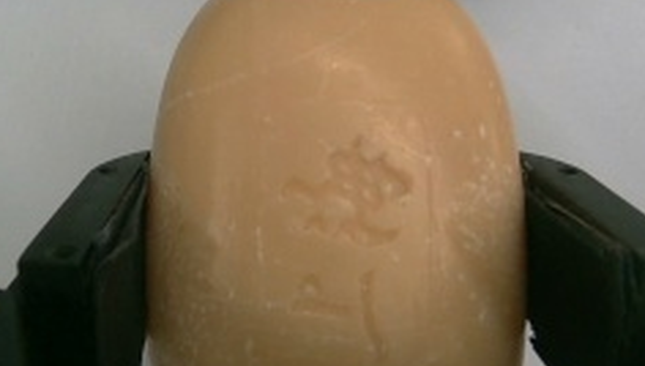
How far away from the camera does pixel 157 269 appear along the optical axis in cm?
8.2

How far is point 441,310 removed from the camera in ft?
0.253

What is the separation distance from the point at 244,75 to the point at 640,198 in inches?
7.39

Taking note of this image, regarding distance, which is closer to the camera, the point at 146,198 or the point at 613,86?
the point at 146,198

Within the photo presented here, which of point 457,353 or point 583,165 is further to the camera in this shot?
point 583,165

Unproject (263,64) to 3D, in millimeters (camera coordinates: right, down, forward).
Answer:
(-8, -16, 81)

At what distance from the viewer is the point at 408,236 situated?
0.252 feet

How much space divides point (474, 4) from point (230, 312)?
18.3 centimetres

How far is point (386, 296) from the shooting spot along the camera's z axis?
0.247 ft

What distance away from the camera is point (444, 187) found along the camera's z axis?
0.080 m

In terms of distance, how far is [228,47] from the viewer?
0.084 meters

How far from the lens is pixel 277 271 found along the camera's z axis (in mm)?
75

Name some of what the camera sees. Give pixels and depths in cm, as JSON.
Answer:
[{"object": "tan soap", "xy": [337, 230], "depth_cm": 7.6}]

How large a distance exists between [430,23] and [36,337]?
68 millimetres

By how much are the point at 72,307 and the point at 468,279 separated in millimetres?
49

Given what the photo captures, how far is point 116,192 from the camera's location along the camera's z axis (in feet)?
0.271

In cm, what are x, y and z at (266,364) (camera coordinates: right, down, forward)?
(-0.7, 2.3, 7.5)
